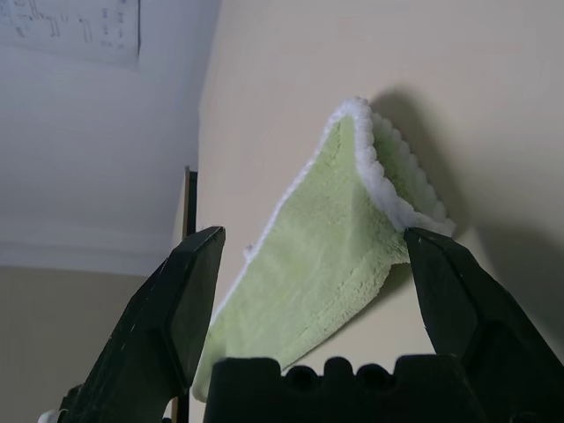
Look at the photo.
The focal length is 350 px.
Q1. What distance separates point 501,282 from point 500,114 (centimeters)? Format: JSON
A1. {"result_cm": 6}

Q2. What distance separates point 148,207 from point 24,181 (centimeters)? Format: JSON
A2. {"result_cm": 65}

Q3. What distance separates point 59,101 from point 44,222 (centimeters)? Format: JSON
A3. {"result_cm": 94}

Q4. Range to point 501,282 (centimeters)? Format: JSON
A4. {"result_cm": 12}

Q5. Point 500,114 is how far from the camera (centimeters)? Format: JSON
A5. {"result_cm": 12}

